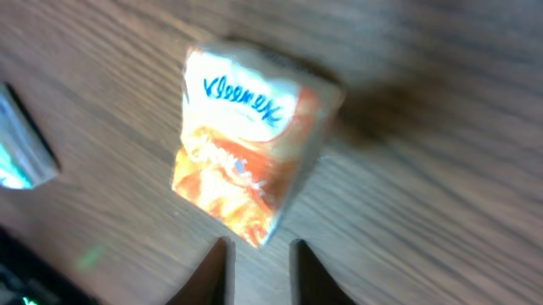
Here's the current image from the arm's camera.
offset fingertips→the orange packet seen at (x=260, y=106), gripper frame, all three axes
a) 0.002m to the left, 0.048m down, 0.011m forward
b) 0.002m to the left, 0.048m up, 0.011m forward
b
